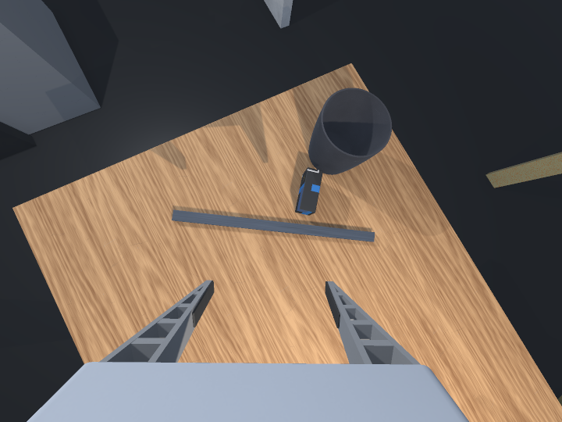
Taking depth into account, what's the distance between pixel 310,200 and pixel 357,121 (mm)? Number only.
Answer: 129
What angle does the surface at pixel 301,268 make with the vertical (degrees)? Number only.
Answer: 90
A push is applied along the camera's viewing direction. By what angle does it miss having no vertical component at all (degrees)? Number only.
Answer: 80
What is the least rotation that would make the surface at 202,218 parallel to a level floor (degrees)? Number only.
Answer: 0
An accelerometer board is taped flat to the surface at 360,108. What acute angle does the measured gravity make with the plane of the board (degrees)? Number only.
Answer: 3
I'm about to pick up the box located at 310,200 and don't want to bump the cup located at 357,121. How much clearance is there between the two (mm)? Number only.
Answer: 8
